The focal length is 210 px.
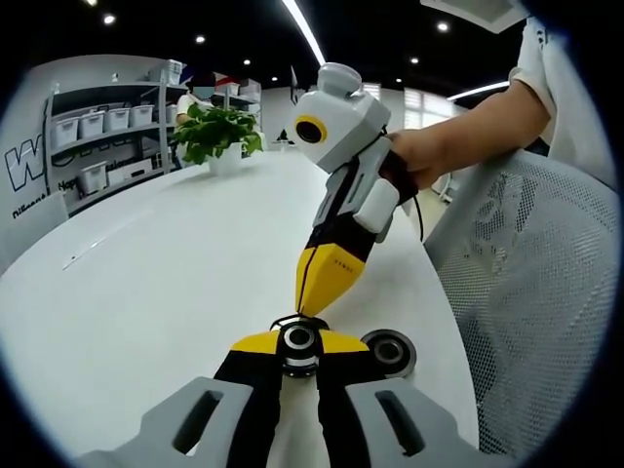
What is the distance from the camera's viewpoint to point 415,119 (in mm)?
4384

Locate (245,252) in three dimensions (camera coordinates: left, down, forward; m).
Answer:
(0.077, 0.019, 0.249)

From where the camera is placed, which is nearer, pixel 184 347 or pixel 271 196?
pixel 184 347

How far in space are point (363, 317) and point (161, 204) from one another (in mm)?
546

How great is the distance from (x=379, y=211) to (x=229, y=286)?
0.154m

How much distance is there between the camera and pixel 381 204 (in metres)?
0.129

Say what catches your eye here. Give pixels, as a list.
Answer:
- thin black rubber ring (284, 320)

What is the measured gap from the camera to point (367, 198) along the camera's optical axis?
0.129 metres

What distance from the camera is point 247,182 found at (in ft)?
1.989

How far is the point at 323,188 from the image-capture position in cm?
52.8

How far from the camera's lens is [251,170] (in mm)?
837

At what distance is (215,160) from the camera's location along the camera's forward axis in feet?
2.317

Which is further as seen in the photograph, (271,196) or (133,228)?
(271,196)

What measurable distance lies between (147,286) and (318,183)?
500 millimetres

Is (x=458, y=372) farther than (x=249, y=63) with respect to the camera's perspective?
No

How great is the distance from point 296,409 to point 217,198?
470 mm

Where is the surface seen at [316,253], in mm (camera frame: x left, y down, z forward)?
(-7, 12, 141)

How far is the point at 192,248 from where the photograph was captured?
0.832 feet
